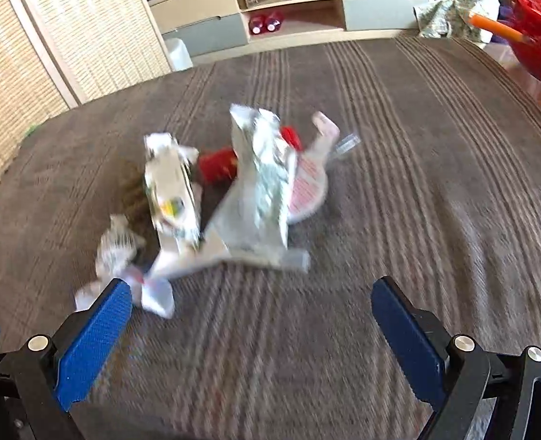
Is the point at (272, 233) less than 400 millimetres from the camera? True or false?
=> True.
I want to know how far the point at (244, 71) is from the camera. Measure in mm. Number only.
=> 423
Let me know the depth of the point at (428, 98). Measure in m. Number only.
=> 0.299
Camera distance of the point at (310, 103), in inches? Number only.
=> 13.1
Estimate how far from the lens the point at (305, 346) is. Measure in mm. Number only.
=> 176
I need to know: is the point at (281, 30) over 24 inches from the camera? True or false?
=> True.
